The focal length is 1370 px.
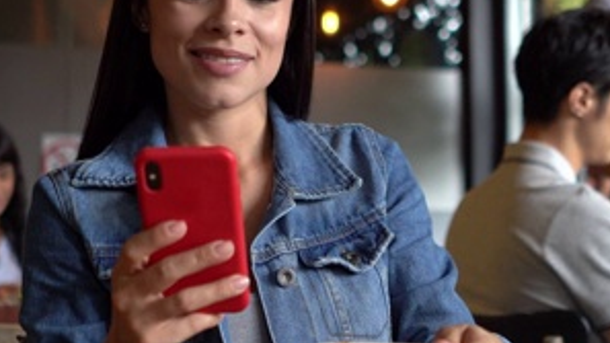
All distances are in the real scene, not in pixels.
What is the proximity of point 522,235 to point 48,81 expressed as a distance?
4592mm

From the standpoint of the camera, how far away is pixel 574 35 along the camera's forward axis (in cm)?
268

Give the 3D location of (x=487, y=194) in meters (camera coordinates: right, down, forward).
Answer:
(0.36, 0.04, 2.67)

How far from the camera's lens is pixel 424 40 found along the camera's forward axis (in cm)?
762

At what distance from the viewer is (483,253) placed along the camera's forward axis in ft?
8.63

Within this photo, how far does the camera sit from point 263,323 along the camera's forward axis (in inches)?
57.8

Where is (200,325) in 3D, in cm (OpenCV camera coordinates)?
(-9, 13, 115)

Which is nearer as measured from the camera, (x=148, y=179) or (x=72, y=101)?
(x=148, y=179)

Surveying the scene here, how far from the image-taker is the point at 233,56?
1.51 metres

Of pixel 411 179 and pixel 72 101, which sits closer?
pixel 411 179

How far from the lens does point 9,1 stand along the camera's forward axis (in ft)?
22.3

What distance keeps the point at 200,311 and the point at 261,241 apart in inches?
13.8

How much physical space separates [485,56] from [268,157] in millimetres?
6187

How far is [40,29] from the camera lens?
6.84 meters

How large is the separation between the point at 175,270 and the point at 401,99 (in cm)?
641

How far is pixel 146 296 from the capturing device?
1.13 meters

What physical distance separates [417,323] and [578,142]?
1244 millimetres

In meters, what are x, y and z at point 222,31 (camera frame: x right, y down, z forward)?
(-0.09, -0.15, 1.49)

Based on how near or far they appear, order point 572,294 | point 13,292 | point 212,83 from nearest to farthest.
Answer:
point 212,83 → point 572,294 → point 13,292

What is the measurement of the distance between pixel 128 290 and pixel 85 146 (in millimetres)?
514

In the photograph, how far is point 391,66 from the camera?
743 centimetres

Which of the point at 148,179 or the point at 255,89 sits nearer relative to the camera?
the point at 148,179

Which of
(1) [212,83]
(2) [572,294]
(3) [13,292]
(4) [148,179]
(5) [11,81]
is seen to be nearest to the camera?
(4) [148,179]
